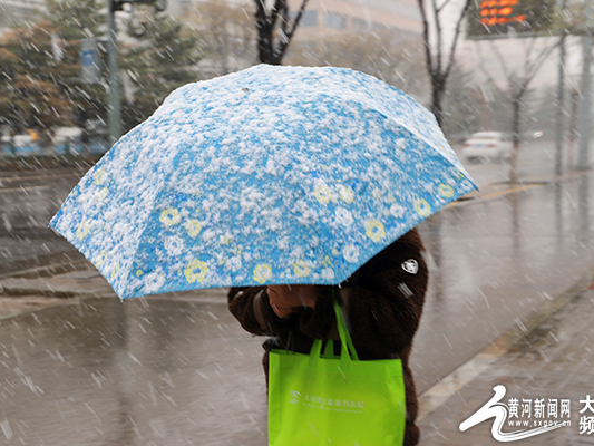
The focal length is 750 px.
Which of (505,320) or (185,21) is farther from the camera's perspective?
(185,21)

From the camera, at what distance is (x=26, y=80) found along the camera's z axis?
3290 cm

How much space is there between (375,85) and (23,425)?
371cm

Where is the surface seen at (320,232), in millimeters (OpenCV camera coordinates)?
(56, 23, 1803)

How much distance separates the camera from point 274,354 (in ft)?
7.25

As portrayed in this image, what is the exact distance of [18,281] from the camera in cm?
936

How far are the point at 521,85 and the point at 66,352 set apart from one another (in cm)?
2137

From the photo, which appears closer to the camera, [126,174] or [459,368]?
[126,174]

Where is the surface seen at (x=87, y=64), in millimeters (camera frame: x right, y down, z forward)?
(-3632, -2753, 13052)

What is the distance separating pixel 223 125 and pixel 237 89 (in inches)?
6.8

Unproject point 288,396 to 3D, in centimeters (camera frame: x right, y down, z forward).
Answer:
(-3, 50, 219)

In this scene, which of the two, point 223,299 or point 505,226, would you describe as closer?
point 223,299

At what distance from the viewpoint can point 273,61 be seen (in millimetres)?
9445

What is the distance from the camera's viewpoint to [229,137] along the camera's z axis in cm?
193

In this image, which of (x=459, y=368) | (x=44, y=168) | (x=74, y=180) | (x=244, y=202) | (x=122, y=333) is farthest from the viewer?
(x=44, y=168)

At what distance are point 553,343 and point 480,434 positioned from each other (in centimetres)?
203

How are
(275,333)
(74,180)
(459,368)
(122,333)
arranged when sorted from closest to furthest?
(275,333) < (459,368) < (122,333) < (74,180)

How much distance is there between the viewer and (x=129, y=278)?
1.86 meters

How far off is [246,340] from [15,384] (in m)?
2.00

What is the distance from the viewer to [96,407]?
16.9 feet

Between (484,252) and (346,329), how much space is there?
940 cm

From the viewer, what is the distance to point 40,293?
8.65 m

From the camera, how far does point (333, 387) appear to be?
211cm
